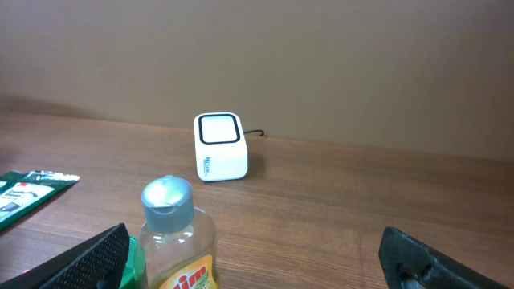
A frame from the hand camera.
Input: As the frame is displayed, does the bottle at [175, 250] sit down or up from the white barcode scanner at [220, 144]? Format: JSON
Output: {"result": "down"}
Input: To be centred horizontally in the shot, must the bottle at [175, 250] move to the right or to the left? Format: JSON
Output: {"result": "right"}
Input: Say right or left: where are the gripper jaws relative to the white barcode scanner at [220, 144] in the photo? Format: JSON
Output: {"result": "right"}
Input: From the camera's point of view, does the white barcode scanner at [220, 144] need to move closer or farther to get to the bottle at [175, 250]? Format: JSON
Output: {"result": "closer"}
